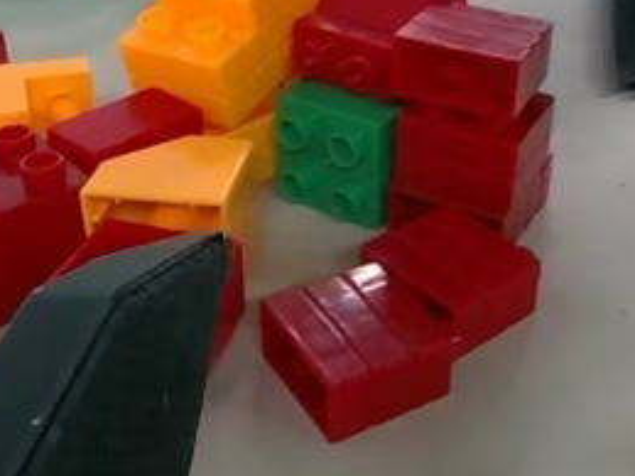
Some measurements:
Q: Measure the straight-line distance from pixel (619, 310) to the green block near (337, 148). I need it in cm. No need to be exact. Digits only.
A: 8
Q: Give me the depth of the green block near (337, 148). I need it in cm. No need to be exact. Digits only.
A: 23
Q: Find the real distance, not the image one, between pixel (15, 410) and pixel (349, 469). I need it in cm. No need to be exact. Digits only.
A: 12
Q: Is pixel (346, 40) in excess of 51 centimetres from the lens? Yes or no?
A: No
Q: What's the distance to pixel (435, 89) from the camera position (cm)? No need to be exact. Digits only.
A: 22
